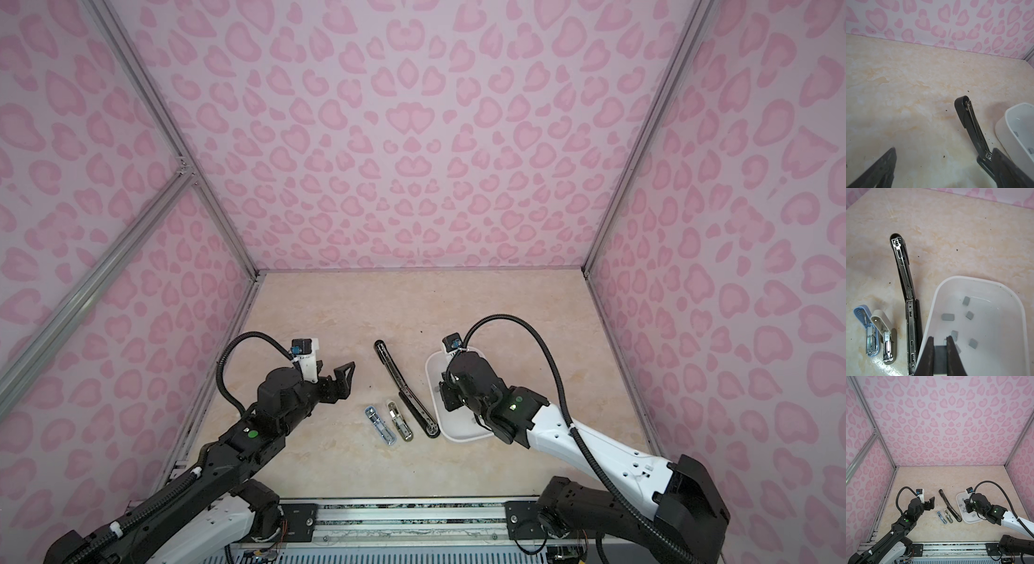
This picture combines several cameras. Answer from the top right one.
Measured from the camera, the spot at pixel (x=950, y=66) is 44.7 cm away.
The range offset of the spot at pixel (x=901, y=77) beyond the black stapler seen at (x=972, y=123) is 13.3 cm.
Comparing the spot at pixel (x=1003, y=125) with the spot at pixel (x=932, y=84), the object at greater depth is the spot at pixel (x=932, y=84).
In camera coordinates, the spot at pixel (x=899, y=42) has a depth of 45.8 cm.
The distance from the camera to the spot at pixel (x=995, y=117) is 34.5 cm.
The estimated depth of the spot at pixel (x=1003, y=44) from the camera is 62.1 cm.
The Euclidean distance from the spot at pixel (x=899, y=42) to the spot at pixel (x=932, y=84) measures 25.4 cm.
